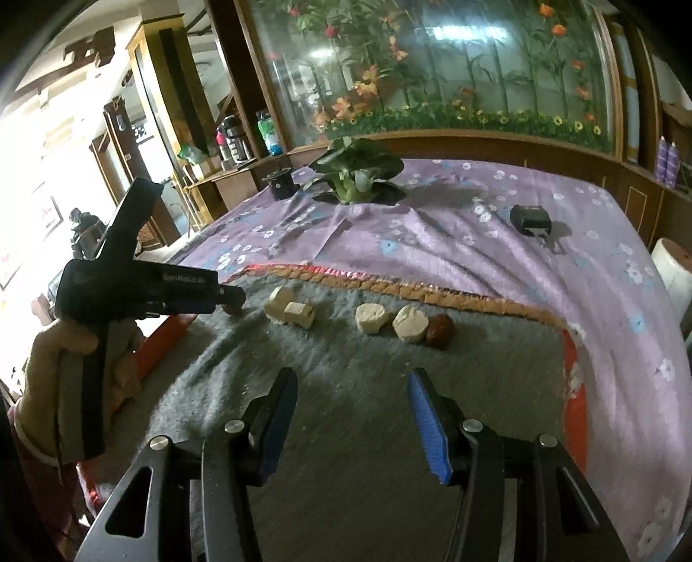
Estimate how far from the lens the surface at <330, 82> is. (Unit: centimetres) Number only. -> 101.4
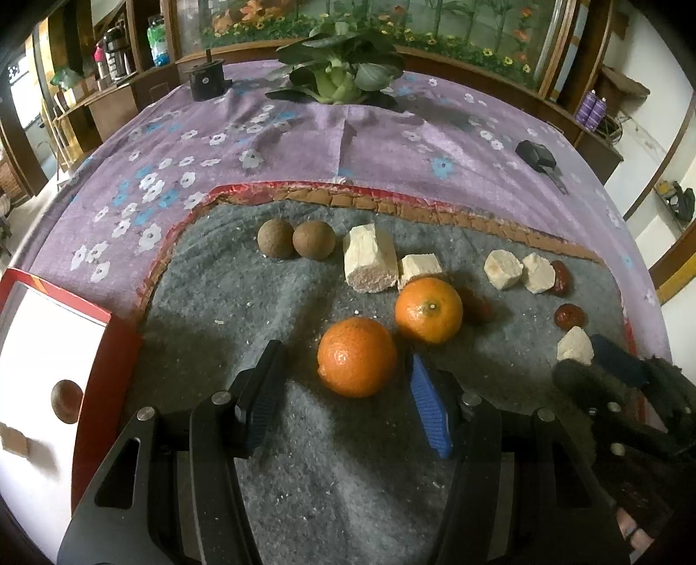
Estimate how far from the lens the surface at <451, 411> is. (Unit: centimetres) Number only. -> 7.1
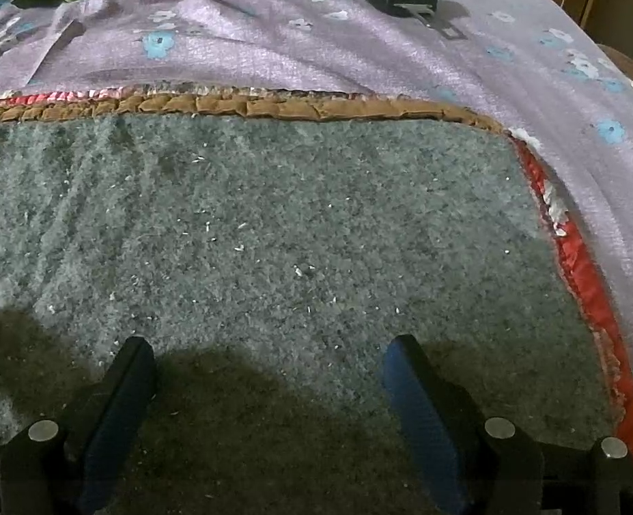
Estimate how far from the lens the surface at <548, 312> is. (Unit: centimetres) Number only. -> 13.4
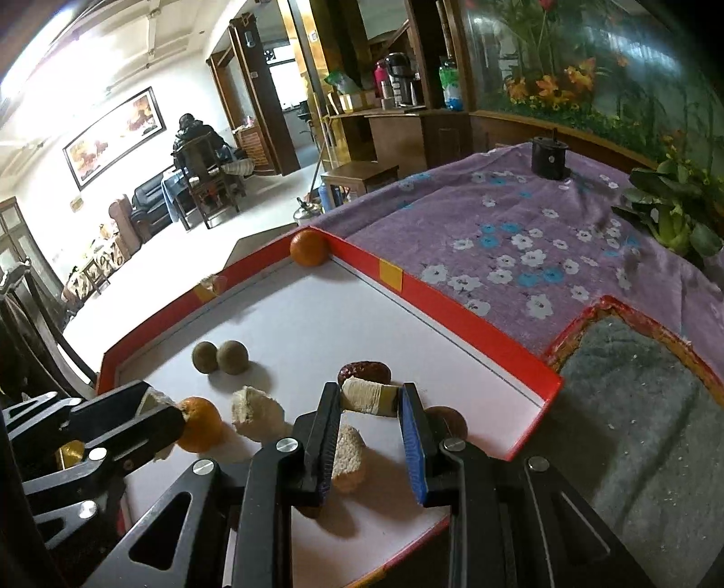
Estimate how far from the lens the surface at <312, 205> is. (Unit: centimetres) Number only. -> 187.3
